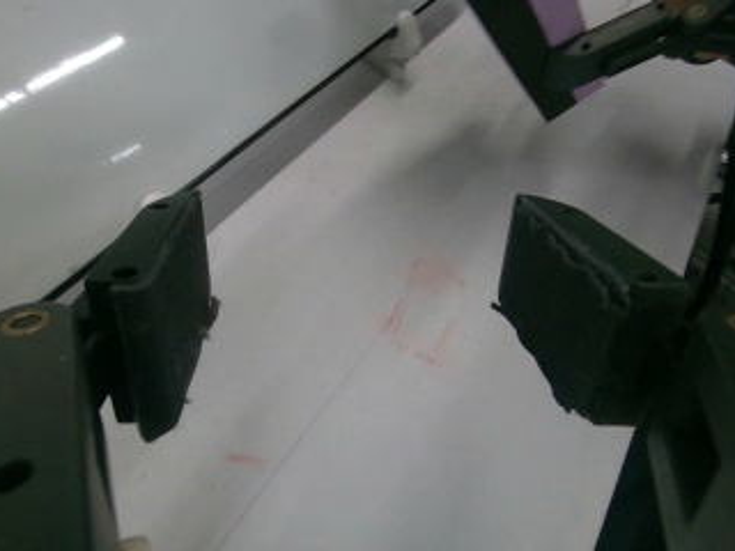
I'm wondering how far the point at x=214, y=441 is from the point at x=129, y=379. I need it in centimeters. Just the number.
9.5

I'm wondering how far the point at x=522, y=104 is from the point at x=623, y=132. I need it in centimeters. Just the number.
7.2

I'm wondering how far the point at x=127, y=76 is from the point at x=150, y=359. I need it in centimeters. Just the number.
11.4

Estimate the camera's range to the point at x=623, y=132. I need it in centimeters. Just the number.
32.8

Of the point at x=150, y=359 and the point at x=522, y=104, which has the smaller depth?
point at x=150, y=359

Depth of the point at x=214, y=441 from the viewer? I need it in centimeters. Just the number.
16.4

